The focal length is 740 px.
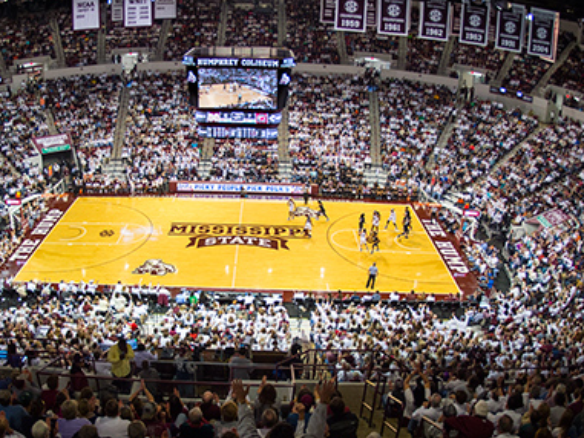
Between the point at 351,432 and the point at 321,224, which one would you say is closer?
the point at 351,432

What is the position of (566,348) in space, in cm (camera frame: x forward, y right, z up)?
(2519, 922, -440)

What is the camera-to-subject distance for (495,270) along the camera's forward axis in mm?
38325

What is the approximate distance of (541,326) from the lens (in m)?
28.6

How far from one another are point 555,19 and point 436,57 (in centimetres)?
2710

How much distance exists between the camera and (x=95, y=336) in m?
26.9

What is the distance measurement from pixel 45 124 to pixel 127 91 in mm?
6882

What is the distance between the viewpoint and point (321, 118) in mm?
53761

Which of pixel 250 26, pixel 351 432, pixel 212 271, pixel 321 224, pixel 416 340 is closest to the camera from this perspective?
pixel 351 432

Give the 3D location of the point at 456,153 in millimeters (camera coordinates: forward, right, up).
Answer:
(49940, 10763, 4218)

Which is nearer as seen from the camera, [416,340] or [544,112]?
[416,340]

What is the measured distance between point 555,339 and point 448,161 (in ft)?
79.7

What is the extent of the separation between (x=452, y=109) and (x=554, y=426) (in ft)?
142

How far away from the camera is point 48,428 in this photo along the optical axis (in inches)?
364

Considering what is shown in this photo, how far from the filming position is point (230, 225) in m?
43.6

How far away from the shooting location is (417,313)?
3363 cm

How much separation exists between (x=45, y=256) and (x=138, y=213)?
7725 millimetres

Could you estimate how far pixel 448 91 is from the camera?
54775 mm

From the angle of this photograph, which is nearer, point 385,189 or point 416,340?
point 416,340

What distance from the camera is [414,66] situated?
5655cm

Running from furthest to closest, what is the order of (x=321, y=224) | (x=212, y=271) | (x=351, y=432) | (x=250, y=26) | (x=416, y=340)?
(x=250, y=26) → (x=321, y=224) → (x=212, y=271) → (x=416, y=340) → (x=351, y=432)

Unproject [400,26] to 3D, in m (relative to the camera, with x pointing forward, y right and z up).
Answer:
(31.03, 4.38, 7.76)

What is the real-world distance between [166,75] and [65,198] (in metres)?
14.6
